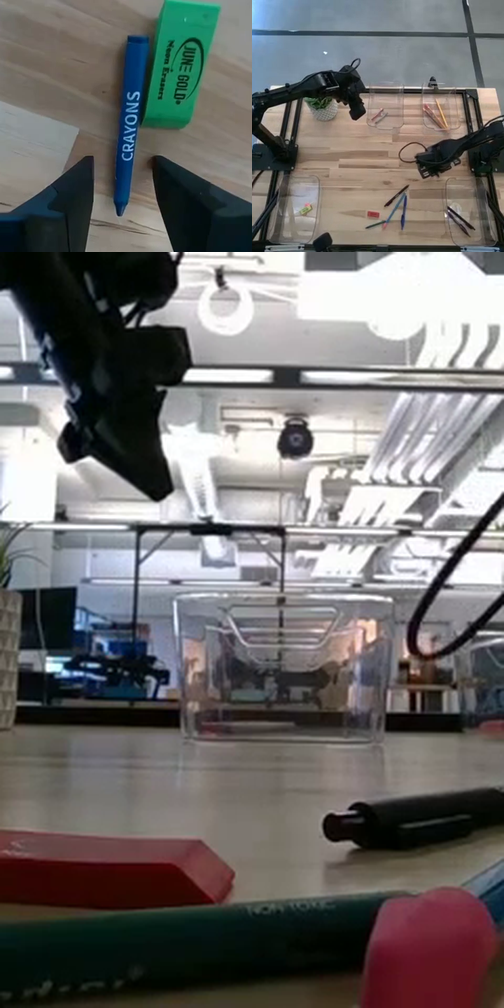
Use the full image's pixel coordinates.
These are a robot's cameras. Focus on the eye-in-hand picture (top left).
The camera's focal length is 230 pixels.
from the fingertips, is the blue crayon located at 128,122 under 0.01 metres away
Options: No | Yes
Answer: No
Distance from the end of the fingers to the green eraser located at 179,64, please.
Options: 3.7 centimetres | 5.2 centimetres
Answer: 5.2 centimetres
